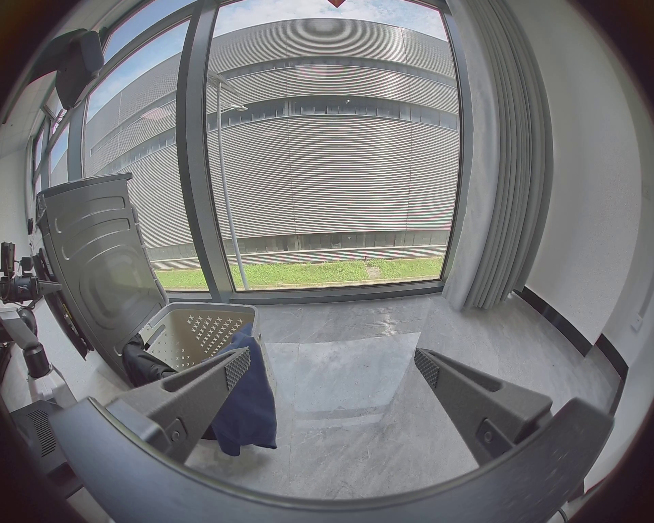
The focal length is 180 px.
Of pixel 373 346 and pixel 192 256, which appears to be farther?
pixel 192 256

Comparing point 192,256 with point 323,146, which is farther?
point 192,256

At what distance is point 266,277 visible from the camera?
108.2 centimetres

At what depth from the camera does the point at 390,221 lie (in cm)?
97.3

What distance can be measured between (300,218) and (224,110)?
28.42 inches

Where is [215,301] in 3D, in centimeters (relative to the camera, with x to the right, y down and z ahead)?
(-66.6, 23.8, 93.4)

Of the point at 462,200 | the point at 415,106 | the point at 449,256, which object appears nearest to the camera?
the point at 415,106

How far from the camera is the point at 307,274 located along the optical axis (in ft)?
3.579

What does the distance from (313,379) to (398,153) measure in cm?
113.2

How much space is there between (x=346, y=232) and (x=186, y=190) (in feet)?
2.824

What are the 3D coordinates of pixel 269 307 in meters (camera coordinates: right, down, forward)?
(-0.355, 0.282, 1.037)

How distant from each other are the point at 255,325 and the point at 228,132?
938 millimetres

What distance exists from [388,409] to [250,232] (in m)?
1.048

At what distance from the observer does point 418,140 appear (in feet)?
2.552

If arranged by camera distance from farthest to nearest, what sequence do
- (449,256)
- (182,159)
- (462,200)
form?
(449,256)
(462,200)
(182,159)

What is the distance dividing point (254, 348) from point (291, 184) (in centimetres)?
78.1

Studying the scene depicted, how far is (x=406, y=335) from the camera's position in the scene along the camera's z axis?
0.791 metres

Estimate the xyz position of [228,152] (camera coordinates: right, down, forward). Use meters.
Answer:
(-0.515, -0.564, 0.756)

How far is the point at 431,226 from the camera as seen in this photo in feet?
3.273

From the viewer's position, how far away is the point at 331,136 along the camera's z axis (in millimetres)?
766

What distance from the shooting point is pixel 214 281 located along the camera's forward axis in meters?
0.880

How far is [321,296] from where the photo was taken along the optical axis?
1.059m
